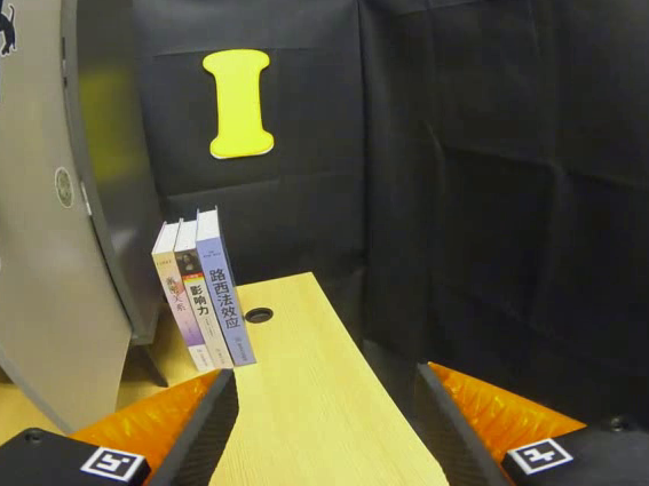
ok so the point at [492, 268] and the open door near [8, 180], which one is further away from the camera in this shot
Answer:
The point at [492, 268].
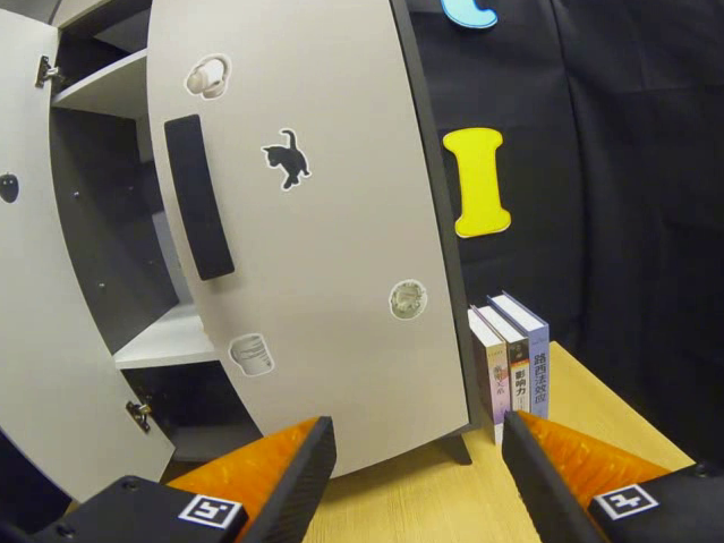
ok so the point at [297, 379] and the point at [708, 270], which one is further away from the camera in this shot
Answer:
The point at [708, 270].
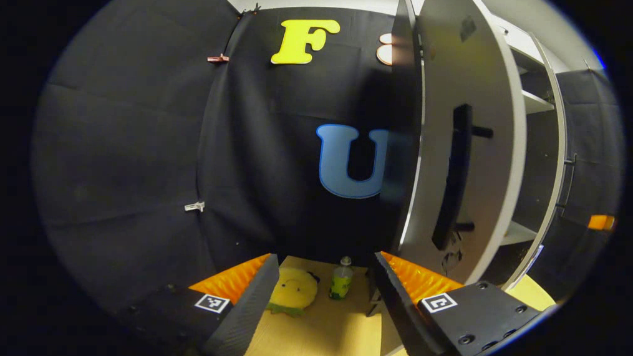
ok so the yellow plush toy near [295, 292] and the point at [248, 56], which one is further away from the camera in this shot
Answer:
The point at [248, 56].
